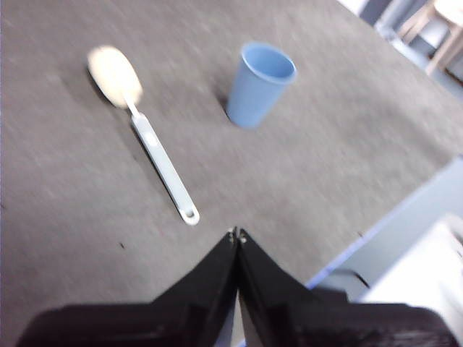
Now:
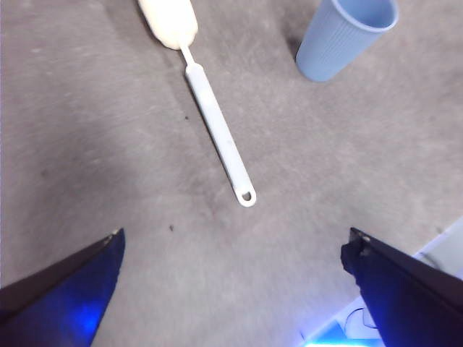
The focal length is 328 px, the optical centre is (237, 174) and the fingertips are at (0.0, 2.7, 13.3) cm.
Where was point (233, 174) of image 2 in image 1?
[177, 198]
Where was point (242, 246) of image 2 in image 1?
[188, 256]
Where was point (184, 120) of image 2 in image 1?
[132, 159]
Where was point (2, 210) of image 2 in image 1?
out of view
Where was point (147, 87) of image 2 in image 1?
[98, 136]
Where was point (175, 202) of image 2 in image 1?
[125, 225]
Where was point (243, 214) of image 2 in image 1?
[188, 230]
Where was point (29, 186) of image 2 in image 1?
out of view
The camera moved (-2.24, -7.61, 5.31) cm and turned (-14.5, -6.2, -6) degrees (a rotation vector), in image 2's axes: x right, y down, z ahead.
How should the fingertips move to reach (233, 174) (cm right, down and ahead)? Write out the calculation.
Match in image 1: (177, 198)
Lens distortion: small
With the camera's turn undone = (177, 198) rotated by (14.5, 6.2, 6) degrees = (215, 110)
Parallax in y = 110 - 174 = -64 px
Pixels from centre = 110 - 174 = -64 px
Depth = (focal length * move down - pixels from centre * move ahead) / parallax = (328 * (-7.61) - (-64) * 5.31) / (-64) = (-2496.08 - (-339.84)) / (-64) = -2156.24 / (-64) = 33.7 cm
Right of the camera = (x - centre x) * depth / focal length = (233 - 237) * 33.7 / 328 = -0.4 cm
Down from the camera = (y - centre y) * depth / focal length = (174 - 174) * 33.7 / 328 = 0.0 cm
From the fingertips = (right, down, depth) - fingertips = (-0.4, 0.0, 33.7) - (0.0, 2.7, 13.3) = (-0.4, -2.7, 20.4) cm
If I closed now, would that point be between the fingertips? no
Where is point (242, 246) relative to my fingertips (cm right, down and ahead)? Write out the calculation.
Match in image 1: (188, 256)
Lens distortion: small
With the camera's turn undone = (188, 256) rotated by (14.5, 6.2, 6) degrees = (221, 168)
Parallax in y = 168 - 246 = -78 px
Pixels from centre = 168 - 174 = -6 px
Depth = (focal length * move down - pixels from centre * move ahead) / parallax = (328 * (-7.61) - (-6) * 5.31) / (-78) = (-2496.08 - (-31.86)) / (-78) = -2464.22 / (-78) = 31.6 cm
Right of the camera = (x - centre x) * depth / focal length = (242 - 237) * 31.6 / 328 = 0.5 cm
Down from the camera = (y - centre y) * depth / focal length = (246 - 174) * 31.6 / 328 = 6.9 cm
From the fingertips = (right, down, depth) - fingertips = (0.5, 6.9, 31.6) - (0.0, 2.7, 13.3) = (0.5, 4.2, 18.3) cm
If I closed now, would that point be between the fingertips? no
